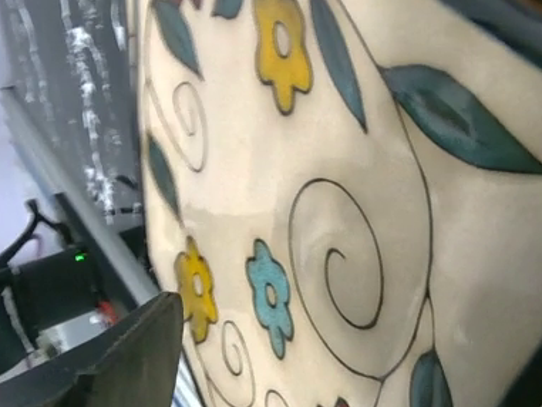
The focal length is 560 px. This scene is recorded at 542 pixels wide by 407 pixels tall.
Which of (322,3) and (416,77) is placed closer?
(416,77)

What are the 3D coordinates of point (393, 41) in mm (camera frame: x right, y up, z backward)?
(23, 31, -106)

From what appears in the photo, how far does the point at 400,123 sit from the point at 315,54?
33mm

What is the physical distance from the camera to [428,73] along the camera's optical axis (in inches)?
3.90

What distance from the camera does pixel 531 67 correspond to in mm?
80

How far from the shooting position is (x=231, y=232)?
0.670 ft

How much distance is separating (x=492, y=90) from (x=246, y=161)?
0.341ft

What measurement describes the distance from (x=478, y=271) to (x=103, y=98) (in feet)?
1.084

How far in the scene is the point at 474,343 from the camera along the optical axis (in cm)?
10.0

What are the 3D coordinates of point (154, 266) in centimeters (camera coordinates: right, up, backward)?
(-6.2, -3.4, -30.1)

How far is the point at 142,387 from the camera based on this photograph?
0.112 metres

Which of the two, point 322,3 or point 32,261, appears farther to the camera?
point 32,261

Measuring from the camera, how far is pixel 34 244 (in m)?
0.558

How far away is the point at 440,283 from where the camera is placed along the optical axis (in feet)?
0.347

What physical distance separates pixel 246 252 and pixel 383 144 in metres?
0.091

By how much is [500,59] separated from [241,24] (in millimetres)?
95

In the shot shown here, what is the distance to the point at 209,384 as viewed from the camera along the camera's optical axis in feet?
0.819

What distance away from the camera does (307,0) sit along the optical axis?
0.425ft

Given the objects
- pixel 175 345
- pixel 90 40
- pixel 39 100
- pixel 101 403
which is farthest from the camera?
pixel 39 100

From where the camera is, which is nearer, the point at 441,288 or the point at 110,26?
the point at 441,288

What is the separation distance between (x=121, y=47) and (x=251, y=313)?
0.193m

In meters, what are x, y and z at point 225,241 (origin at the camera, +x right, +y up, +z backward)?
(-0.017, -0.014, -0.211)

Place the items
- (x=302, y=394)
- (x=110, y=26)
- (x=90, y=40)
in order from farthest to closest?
(x=90, y=40)
(x=110, y=26)
(x=302, y=394)
